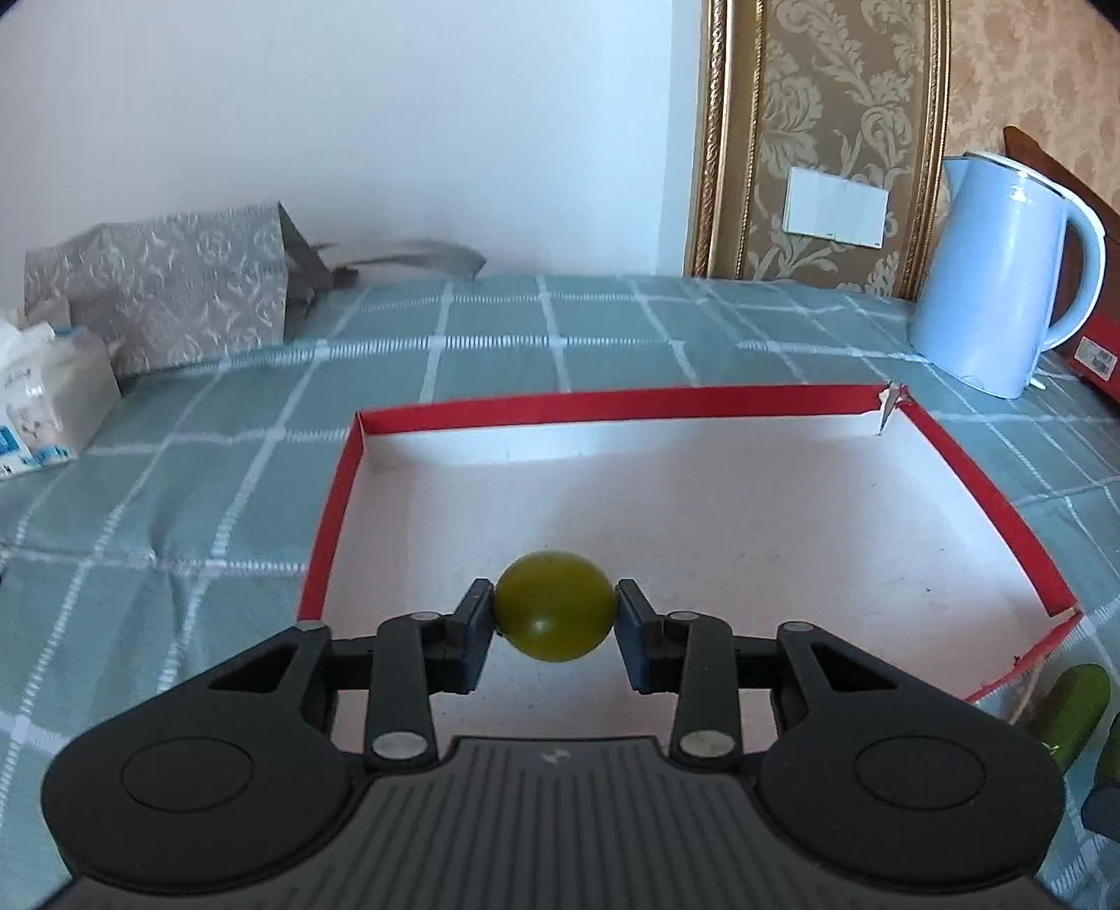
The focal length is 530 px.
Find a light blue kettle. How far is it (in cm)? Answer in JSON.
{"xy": [985, 298], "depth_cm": 35.1}
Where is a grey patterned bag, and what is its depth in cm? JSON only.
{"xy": [176, 289], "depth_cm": 32.5}
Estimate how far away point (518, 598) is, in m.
0.130
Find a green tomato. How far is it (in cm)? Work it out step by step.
Pixel: (554, 601)
Endpoints: (555, 551), (555, 661)
Span in pixels = 661 - 551 = 110 px
Actual span ≈ 2.9 cm
Distance from the camera = focal length · actual span / span in pixels = 530 · 2.9 / 110 = 14.0 cm
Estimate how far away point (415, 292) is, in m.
0.474
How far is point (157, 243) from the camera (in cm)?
30.2
